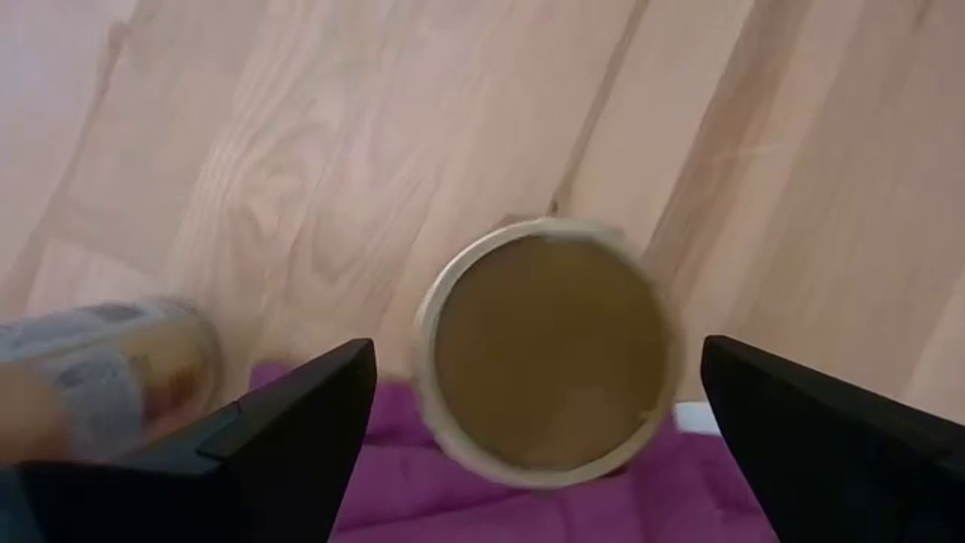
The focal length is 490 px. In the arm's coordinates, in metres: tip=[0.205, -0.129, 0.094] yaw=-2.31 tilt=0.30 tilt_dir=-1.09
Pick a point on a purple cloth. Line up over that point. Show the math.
Purple cloth: pixel (679, 498)
Spot straight below the gripper: (531, 361)
Offset right in the image: about 0.074 m
Offset up in the image: about -0.076 m
Image right, in the arm's axes = (cos(yaw), sin(yaw)) = (cos(-2.31), sin(-2.31)) = (-0.674, -0.739)
Image up, in the arm's axes = (-sin(yaw), cos(yaw)) = (0.739, -0.674)
Move = offset right * image right + offset up * image up = 0.074 * (-0.674, -0.739) + (-0.076) * (0.739, -0.674) = (-0.106, -0.003) m
Goal = tip + move = (0.205, -0.129) + (-0.106, -0.003) = (0.099, -0.132) m
Distance to move = sqrt((-0.106)^2 + (-0.003)^2) = 0.106 m
Already lined up (within 0.02 m)? 0.106 >= 0.02, so no
